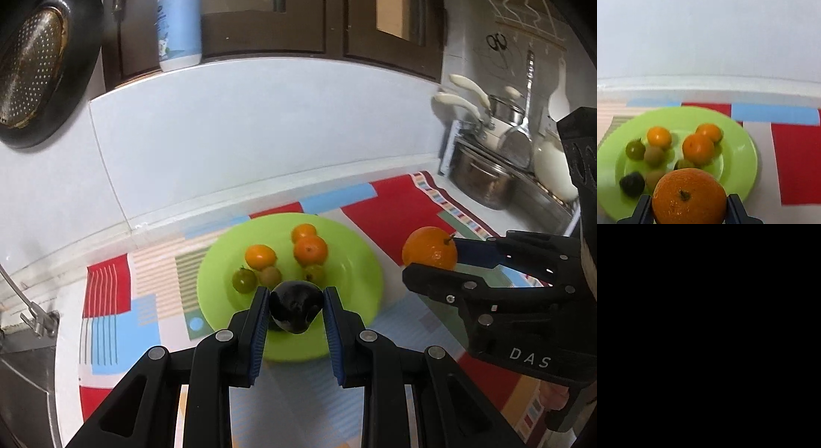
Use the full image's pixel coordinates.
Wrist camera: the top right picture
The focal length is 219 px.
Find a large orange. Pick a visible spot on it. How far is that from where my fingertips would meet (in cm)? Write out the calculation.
Where the fingertips would meet: at (690, 201), depth ≈ 12.9 cm
Large orange: at (689, 204), depth ≈ 10.0 cm
Forward = object depth − fingertip depth = 10.0 − 12.9 = -2.9 cm
Right of the fingertips ≈ -0.1 cm
Down from the fingertips ≈ -0.7 cm
Distance = √(forward² + right² + down²) = √((-2.9)² + (-0.1)² + (-0.7)²) = 3.0 cm
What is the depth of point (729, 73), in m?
0.346
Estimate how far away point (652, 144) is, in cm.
30.0
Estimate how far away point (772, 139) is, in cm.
31.5
